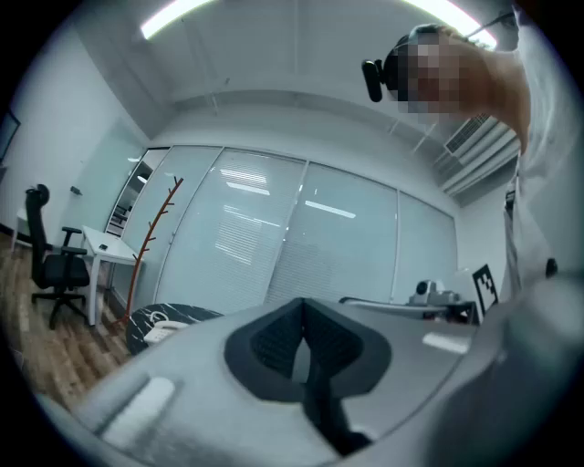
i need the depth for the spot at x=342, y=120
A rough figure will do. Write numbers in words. one hundred sixty-six centimetres
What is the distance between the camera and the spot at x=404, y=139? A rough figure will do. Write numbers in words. one hundred sixty-one centimetres
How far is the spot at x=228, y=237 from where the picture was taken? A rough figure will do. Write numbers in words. one hundred twenty-two centimetres
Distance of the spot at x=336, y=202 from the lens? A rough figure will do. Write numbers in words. one hundred thirty-three centimetres
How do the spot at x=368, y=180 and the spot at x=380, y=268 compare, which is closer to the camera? the spot at x=380, y=268
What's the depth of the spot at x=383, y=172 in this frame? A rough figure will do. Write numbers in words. one hundred forty-three centimetres
